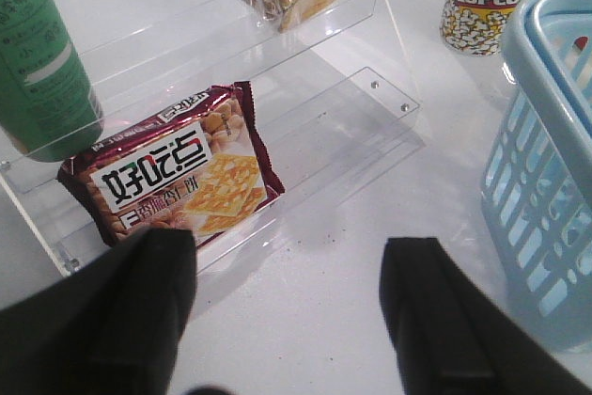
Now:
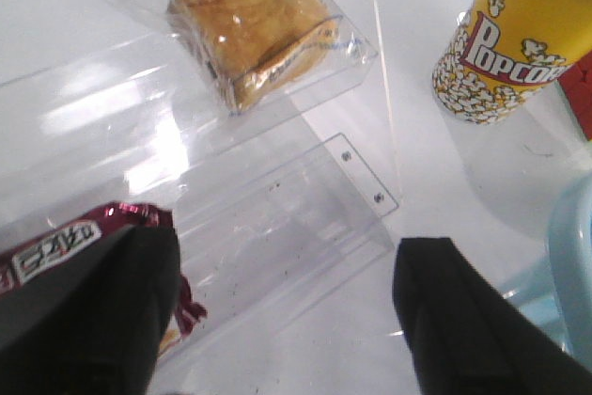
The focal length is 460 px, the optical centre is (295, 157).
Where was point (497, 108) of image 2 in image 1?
[494, 35]
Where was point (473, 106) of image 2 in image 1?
[474, 39]
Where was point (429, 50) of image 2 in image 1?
[435, 13]
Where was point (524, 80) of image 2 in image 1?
[506, 2]
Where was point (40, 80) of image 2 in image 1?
[146, 71]
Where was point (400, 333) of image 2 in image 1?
[438, 198]
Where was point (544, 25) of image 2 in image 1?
out of view
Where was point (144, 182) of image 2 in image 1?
hidden
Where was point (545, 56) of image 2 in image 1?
out of view
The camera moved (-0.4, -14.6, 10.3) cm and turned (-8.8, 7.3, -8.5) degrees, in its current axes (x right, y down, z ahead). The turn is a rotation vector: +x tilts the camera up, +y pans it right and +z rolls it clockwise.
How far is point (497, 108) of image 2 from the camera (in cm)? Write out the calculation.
Match in image 1: (494, 35)
Lens distortion: small
With the camera's turn undone = (494, 35) rotated by (8.8, -7.3, 8.5) degrees = (456, -9)
Parallax in y = -9 - 108 = -117 px
Pixels from centre = -9 - 157 = -166 px
Depth = (focal length · move down - pixels from centre · move ahead) / parallax = (460 · (-14.6) - (-166) · 10.3) / (-117) = (-6716 - (-1709.8)) / (-117) = -5006.2 / (-117) = 42.8 cm
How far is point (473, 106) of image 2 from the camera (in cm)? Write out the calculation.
Match in image 1: (474, 39)
Lens distortion: small
With the camera's turn undone = (474, 39) rotated by (8.8, -7.3, 8.5) degrees = (437, -9)
Parallax in y = -9 - 106 = -115 px
Pixels from centre = -9 - 157 = -166 px
Depth = (focal length · move down - pixels from centre · move ahead) / parallax = (460 · (-14.6) - (-166) · 10.3) / (-115) = (-6716 - (-1709.8)) / (-115) = -5006.2 / (-115) = 43.5 cm
